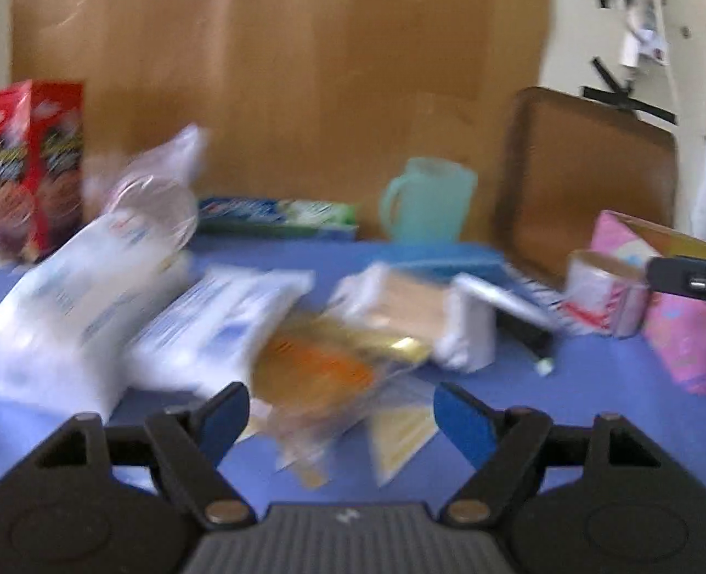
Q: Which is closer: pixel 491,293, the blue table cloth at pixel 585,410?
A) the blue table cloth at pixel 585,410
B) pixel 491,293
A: A) the blue table cloth at pixel 585,410
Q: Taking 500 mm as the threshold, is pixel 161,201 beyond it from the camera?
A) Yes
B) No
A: B) No
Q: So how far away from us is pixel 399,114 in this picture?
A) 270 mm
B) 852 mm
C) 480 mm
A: C) 480 mm
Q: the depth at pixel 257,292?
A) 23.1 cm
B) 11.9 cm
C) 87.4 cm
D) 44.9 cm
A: A) 23.1 cm
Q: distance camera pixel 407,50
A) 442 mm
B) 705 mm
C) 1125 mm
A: A) 442 mm
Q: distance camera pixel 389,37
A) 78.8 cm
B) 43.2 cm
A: B) 43.2 cm
